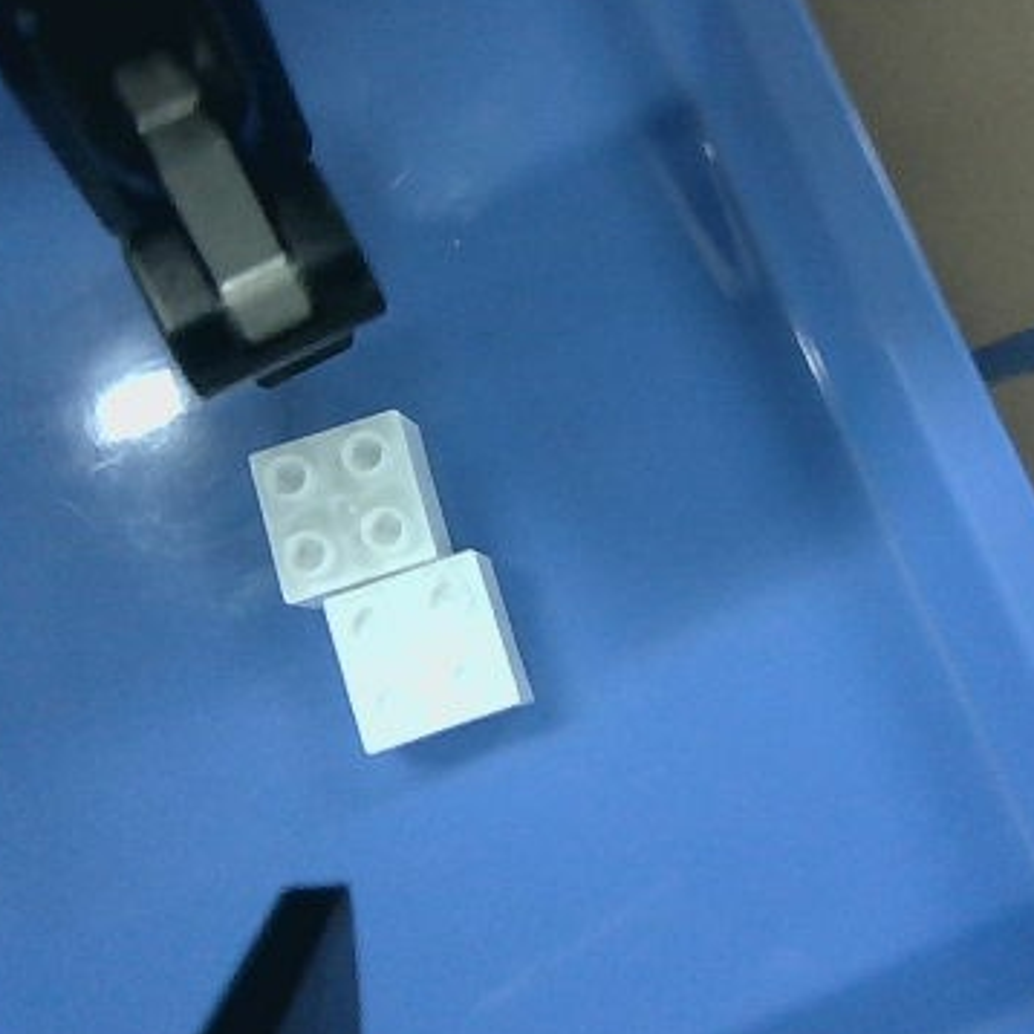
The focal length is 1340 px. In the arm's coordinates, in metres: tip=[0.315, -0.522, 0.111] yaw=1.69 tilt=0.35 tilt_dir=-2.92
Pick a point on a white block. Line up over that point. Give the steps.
White block: pixel (428, 657)
Where the gripper would land: (740, 844)
Gap right in the picture ~ -0.059 m
Gap up in the picture ~ 0.037 m
Picture right, in the arm's axes = (cos(yaw), sin(yaw)) = (cos(1.69), sin(1.69)) = (-0.119, 0.993)
Picture up, in the arm's axes = (-sin(yaw), cos(yaw)) = (-0.993, -0.119)
Move = gap right * picture right + gap up * picture up = -0.059 * (-0.119, 0.993) + 0.037 * (-0.993, -0.119) = (-0.030, -0.063) m
Goal = tip + move = (0.315, -0.522) + (-0.030, -0.063) = (0.285, -0.585) m
Length of the move = sqrt((-0.030)**2 + (-0.063)**2) = 0.070 m
Lined up before moving (within 0.02 m)? 0.070 >= 0.02, so no
